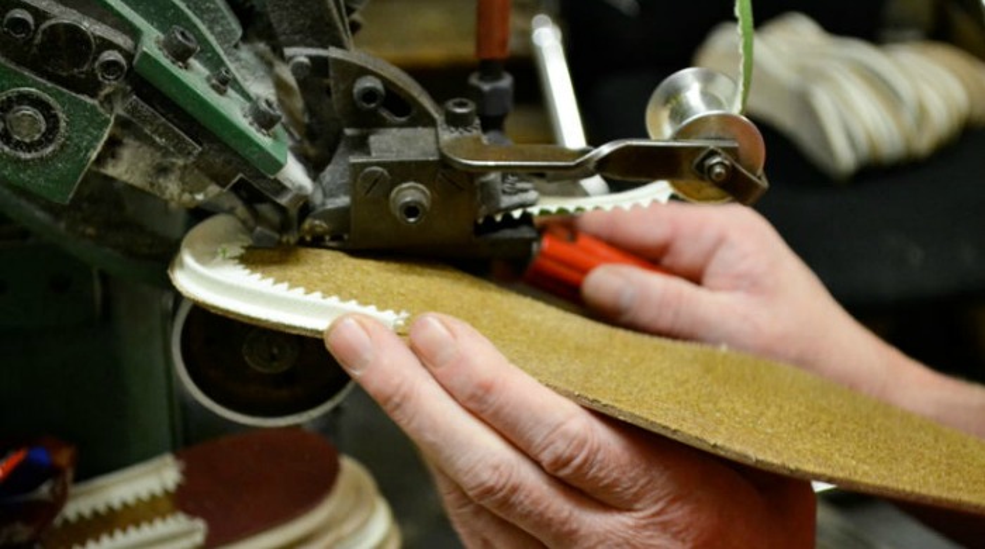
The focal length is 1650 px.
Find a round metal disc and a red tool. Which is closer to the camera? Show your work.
Round metal disc: pixel (253, 370), depth ≈ 68.0 cm
Red tool: pixel (574, 261), depth ≈ 75.1 cm
Depths: 68.0 < 75.1
Closer to the camera: round metal disc
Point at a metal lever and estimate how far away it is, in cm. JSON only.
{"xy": [618, 163], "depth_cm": 64.1}
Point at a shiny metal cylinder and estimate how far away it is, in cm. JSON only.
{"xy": [704, 121], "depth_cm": 63.4}
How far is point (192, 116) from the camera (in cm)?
60.3
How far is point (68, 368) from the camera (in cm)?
72.7
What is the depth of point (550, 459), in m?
0.612
